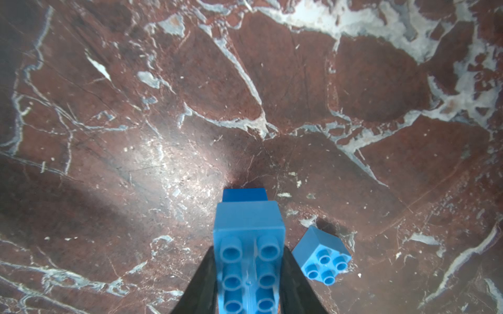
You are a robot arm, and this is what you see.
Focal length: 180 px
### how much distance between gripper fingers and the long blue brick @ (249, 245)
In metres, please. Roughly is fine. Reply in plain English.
The distance from the fingertips to the long blue brick @ (249, 245) is 0.02 m.

